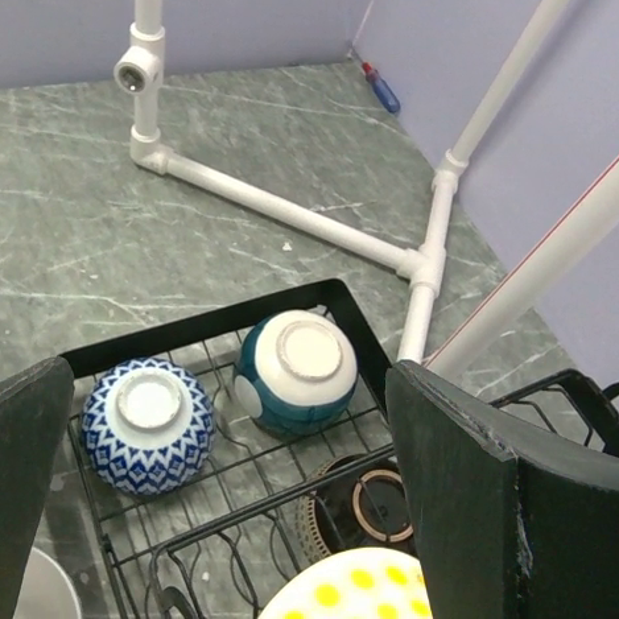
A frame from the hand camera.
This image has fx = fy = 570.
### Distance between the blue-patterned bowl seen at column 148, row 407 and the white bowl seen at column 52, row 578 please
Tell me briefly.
About 13.7cm, straight-line.

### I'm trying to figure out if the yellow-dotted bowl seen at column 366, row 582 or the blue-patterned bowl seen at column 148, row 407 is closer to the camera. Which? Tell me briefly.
Closer: the yellow-dotted bowl

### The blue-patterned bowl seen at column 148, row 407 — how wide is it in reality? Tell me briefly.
Roughly 10.4cm.

